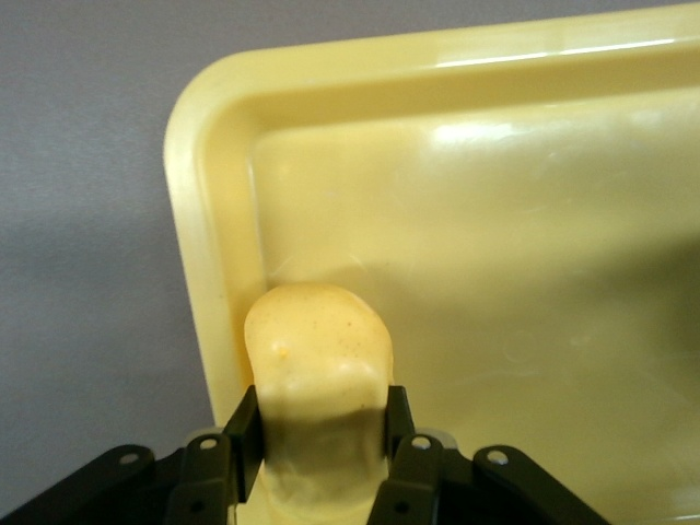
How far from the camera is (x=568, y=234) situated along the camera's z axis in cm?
19.2

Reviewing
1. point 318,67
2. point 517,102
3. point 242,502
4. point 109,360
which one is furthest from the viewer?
point 109,360

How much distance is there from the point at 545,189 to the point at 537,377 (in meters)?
0.09

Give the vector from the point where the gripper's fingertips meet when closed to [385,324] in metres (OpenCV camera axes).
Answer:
(0.025, -0.035, 0.036)

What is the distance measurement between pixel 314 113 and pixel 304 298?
0.08 metres

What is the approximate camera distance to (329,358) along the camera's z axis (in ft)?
0.45

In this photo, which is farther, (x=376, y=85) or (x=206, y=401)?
(x=206, y=401)

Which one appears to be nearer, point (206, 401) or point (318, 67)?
point (318, 67)

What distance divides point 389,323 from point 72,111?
0.546ft

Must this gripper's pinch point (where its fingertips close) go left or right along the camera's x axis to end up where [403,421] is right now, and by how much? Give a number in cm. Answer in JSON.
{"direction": "right", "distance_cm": 2.6}

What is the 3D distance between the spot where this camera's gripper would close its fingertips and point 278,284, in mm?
68

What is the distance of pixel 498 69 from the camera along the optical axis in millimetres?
160

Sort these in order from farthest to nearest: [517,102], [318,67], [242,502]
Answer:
[517,102] → [318,67] → [242,502]

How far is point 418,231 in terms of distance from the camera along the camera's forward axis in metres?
0.19

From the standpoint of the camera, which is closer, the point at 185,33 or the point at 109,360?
the point at 185,33

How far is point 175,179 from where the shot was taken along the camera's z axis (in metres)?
0.17

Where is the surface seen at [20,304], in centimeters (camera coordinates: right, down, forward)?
(-15.4, 1.7, 19.4)

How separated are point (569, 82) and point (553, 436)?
0.17 m

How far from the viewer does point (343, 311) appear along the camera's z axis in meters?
0.15

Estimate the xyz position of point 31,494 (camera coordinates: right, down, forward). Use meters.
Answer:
(-0.165, 0.117, 0.216)

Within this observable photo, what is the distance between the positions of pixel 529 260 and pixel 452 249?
0.120ft

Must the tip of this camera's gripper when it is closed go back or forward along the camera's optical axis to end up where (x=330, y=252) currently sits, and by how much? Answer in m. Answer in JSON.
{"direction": "forward", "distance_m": 0.029}

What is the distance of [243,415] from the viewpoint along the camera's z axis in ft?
0.45

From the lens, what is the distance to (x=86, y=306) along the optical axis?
0.20m

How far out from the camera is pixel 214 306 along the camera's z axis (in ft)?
0.59

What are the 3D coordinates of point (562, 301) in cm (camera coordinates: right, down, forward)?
(9.8, 1.6, 19.8)

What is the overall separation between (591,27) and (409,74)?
0.07 m
